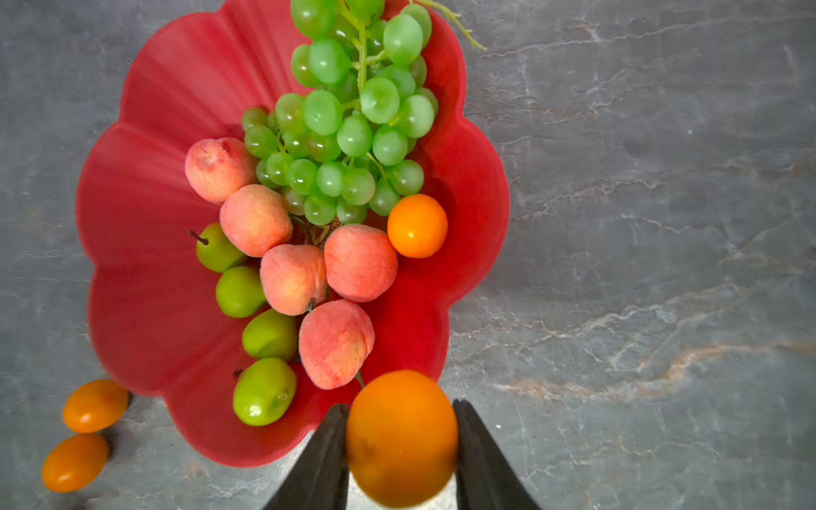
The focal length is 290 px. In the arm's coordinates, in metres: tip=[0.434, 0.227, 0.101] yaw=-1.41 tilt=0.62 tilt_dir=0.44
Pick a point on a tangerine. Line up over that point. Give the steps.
Tangerine: at (403, 437)
Spot straight below the gripper: (401, 417)
Offset right in the image ≈ 0.005 m
Offset up in the image ≈ 0.003 m
Image right, in the arm's axes = (cos(yaw), sin(yaw)) = (cos(-1.41), sin(-1.41)) = (0.160, -0.987)
Image up, in the arm's axes = (-sin(yaw), cos(yaw)) = (0.987, 0.160)
Move = offset right × image right + offset up × image up = 0.005 × (0.160, -0.987) + 0.003 × (0.987, 0.160) = (0.004, -0.004) m
Goal = tip + move = (0.434, 0.227) + (0.004, -0.004) = (0.438, 0.223) m
Length of the move = √(0.004² + (-0.004)²) = 0.006 m
Lined up before moving (within 0.02 m)? 0.006 < 0.02, so yes
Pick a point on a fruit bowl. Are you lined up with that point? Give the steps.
Fruit bowl: at (145, 246)
Spot straight below the gripper: (401, 417)
Offset right in the image ≈ -0.185 m
Offset up in the image ≈ 0.066 m
Image right, in the arm's axes = (cos(yaw), sin(yaw)) = (cos(-1.41), sin(-1.41)) = (0.160, -0.987)
Image up, in the arm's axes = (-sin(yaw), cos(yaw)) = (0.987, 0.160)
Move = offset right × image right + offset up × image up = -0.185 × (0.160, -0.987) + 0.066 × (0.987, 0.160) = (0.036, 0.193) m
Goal = tip + move = (0.434, 0.227) + (0.036, 0.193) = (0.470, 0.420) m
Length of the move = √(0.036² + 0.193²) = 0.196 m
Lined up (within 0.02 m)? 0.196 ≥ 0.02, so no
